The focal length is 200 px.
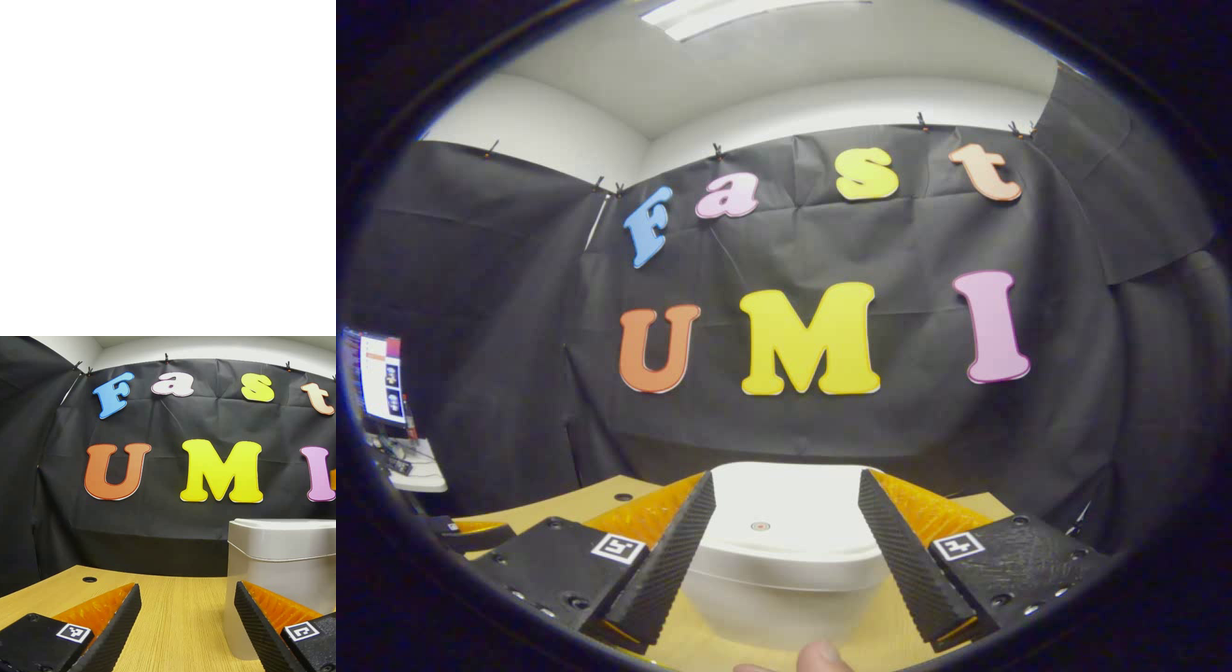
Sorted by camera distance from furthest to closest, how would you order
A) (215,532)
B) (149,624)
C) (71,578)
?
(215,532)
(71,578)
(149,624)

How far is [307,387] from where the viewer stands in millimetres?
632

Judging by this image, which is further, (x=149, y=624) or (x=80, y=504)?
(x=80, y=504)

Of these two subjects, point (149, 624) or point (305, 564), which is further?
point (149, 624)

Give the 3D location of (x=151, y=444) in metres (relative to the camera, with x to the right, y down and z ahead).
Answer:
(-0.072, -0.273, 0.748)

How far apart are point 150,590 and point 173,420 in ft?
2.38

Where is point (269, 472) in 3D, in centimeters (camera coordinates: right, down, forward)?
(39.9, -14.4, 68.8)

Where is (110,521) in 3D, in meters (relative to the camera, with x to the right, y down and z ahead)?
(-0.222, 0.077, 0.722)

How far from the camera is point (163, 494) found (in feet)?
2.36

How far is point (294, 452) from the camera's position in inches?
26.58

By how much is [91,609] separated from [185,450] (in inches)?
27.96

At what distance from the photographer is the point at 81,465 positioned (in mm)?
757

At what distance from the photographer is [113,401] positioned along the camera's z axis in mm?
778

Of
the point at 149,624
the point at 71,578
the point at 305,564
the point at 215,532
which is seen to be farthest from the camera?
the point at 215,532

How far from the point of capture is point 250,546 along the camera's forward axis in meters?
0.21

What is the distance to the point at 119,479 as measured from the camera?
2.455 feet

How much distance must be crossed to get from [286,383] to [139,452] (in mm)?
873

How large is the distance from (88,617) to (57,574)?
0.61 m

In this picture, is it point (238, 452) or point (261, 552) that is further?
point (238, 452)

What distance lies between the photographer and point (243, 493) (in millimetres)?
694

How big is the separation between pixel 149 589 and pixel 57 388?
1.07 metres

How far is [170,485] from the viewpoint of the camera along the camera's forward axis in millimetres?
720

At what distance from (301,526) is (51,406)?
1038 mm
